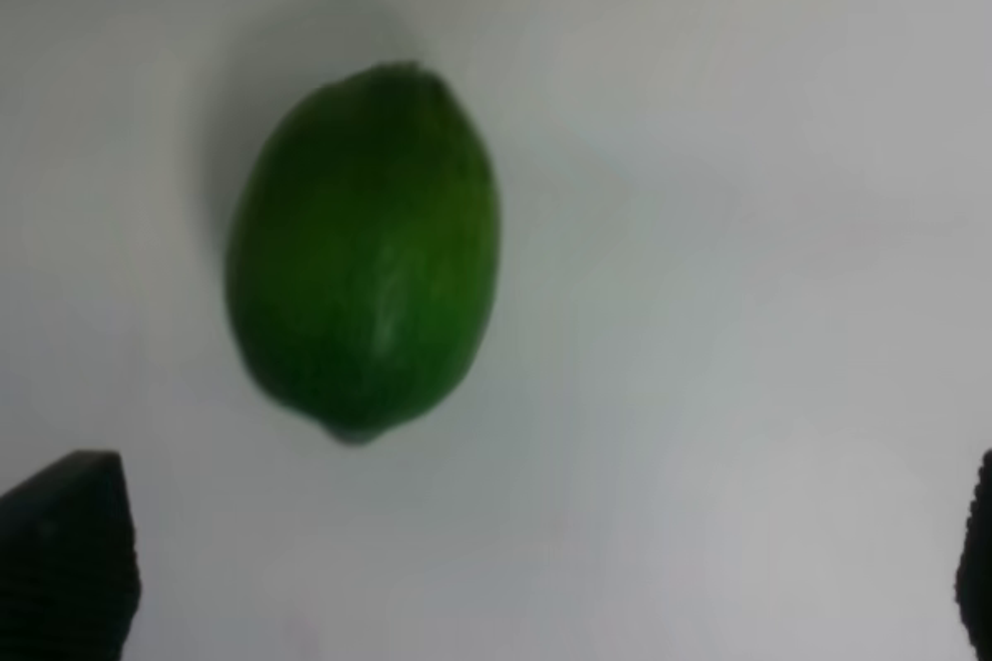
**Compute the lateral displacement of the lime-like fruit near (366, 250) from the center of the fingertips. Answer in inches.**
It's 1.3 in to the left.

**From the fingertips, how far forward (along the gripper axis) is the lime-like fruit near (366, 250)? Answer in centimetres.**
Roughly 8.6 cm.

